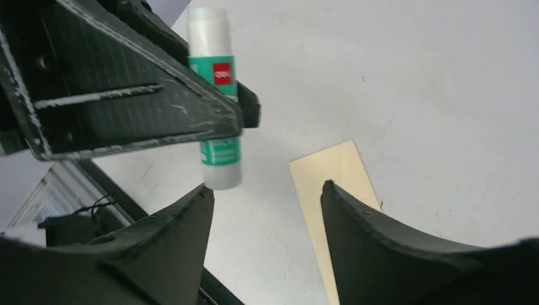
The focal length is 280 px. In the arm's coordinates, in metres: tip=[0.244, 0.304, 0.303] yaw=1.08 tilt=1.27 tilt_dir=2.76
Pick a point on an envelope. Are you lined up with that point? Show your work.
Envelope: at (335, 164)
Where the gripper would land if lowered vertically: (334, 233)
Offset right in the image ≈ 0.011 m
Offset up in the image ≈ 0.105 m
Image right, in the arm's axes = (cos(yaw), sin(yaw)) = (cos(1.08), sin(1.08)) = (0.471, 0.882)
Image up, in the arm's axes = (-sin(yaw), cos(yaw)) = (-0.882, 0.471)
Move = offset right * image right + offset up * image up = 0.011 * (0.471, 0.882) + 0.105 * (-0.882, 0.471) = (-0.087, 0.059) m
Goal = tip + move = (0.244, 0.304) + (-0.087, 0.059) = (0.157, 0.363) m
Distance to move = sqrt((-0.087)^2 + 0.059^2) = 0.105 m
Lined up (within 0.02 m)? 0.105 >= 0.02, so no
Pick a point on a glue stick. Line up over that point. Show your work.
Glue stick: at (208, 25)
Where the gripper would land if lowered vertically: (334, 233)
Offset right in the image ≈ 0.000 m
Offset up in the image ≈ 0.048 m
Image right, in the arm's axes = (cos(yaw), sin(yaw)) = (cos(1.08), sin(1.08)) = (0.471, 0.882)
Image up, in the arm's axes = (-sin(yaw), cos(yaw)) = (-0.882, 0.471)
Move = offset right * image right + offset up * image up = 0.000 * (0.471, 0.882) + 0.048 * (-0.882, 0.471) = (-0.042, 0.023) m
Goal = tip + move = (0.244, 0.304) + (-0.042, 0.023) = (0.202, 0.327) m
Distance to move = sqrt((-0.042)^2 + 0.023^2) = 0.048 m
Already lined up (within 0.02 m)? 0.048 >= 0.02, so no
